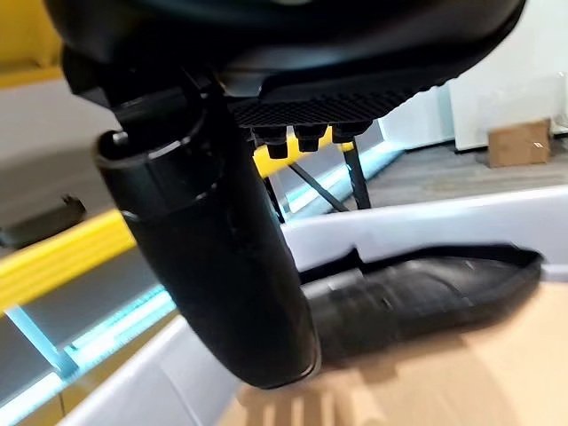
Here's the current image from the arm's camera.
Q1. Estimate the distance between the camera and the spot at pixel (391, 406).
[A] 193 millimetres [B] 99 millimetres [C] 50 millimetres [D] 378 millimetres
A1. A

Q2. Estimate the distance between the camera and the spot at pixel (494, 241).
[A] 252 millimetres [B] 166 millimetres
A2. A

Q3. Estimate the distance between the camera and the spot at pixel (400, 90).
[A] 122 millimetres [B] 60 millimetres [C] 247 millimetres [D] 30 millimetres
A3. B

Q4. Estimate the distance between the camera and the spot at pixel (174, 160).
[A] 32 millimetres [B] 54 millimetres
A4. B

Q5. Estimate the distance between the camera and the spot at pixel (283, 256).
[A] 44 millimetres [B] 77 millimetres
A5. B

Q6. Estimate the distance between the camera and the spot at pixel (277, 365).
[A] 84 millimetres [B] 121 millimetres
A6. A

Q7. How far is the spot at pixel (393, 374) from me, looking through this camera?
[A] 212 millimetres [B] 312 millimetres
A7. A

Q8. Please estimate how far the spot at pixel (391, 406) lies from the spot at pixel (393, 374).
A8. 24 millimetres.

